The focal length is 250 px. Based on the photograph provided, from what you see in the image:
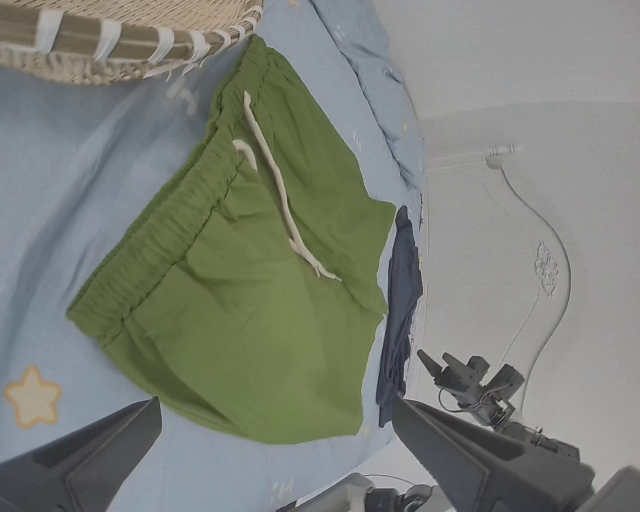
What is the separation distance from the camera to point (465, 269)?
1.031 meters

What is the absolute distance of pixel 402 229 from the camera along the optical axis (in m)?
0.777

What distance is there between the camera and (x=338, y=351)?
14.63 inches

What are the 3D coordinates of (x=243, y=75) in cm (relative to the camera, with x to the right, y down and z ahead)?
(-6.2, -16.5, 19.7)

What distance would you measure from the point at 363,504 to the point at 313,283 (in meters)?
0.503

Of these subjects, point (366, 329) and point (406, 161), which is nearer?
point (366, 329)

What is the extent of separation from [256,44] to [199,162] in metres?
0.194

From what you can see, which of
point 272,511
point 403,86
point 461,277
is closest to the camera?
point 272,511

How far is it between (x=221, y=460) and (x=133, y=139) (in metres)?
0.277

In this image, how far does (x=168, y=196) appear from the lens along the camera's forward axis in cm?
13.2

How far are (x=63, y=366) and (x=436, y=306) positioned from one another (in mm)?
1134

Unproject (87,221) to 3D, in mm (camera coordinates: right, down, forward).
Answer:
(-135, -24, 111)

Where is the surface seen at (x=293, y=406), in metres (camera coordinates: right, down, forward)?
(-0.022, 0.143, 0.216)

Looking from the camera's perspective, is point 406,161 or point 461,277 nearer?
point 406,161

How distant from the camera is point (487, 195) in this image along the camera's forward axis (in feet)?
3.711

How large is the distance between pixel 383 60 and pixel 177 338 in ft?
2.773

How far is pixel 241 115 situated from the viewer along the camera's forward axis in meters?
0.188

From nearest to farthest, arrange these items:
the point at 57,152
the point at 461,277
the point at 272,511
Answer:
1. the point at 57,152
2. the point at 272,511
3. the point at 461,277

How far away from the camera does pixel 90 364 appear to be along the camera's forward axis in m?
0.103

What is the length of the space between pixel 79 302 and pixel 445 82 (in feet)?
6.585

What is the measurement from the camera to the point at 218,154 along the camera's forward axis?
0.512 feet

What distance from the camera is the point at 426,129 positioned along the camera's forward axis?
166.2 centimetres

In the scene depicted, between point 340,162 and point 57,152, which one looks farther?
point 340,162
